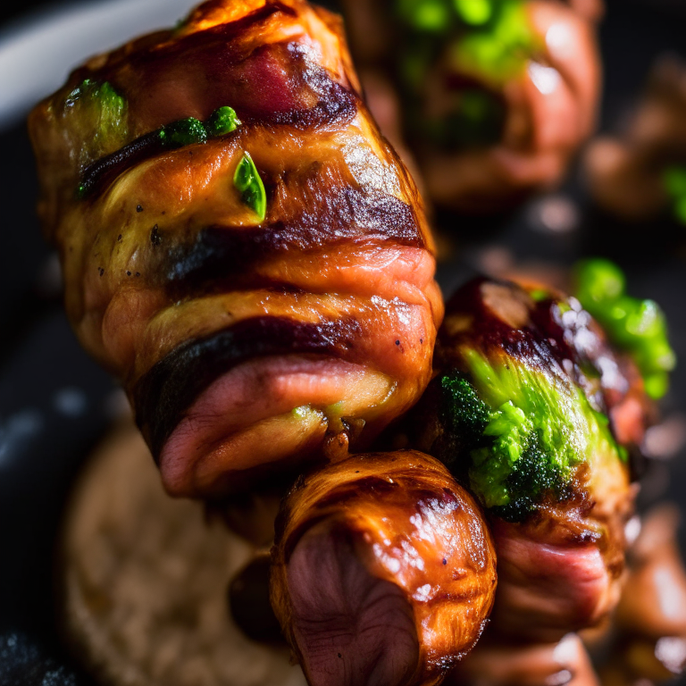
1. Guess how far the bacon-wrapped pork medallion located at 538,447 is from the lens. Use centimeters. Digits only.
16.8
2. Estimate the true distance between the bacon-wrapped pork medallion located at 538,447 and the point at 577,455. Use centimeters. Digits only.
0.7
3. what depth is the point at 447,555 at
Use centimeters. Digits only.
15.4
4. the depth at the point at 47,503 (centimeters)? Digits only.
22.0
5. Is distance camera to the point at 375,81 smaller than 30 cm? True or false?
True
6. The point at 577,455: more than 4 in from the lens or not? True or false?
True
